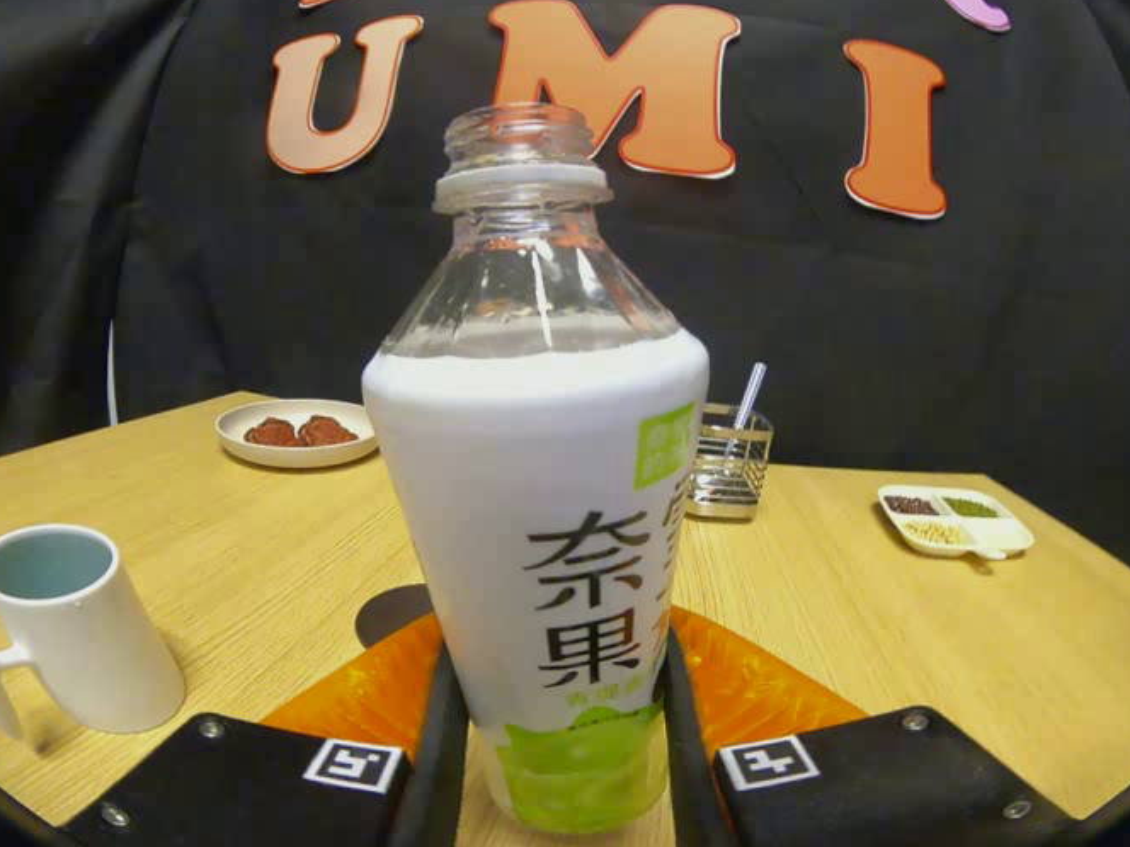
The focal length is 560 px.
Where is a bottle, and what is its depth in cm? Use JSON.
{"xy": [536, 494], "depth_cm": 7.5}
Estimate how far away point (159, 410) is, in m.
0.844
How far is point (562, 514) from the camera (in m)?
0.076
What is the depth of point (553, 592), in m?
0.082
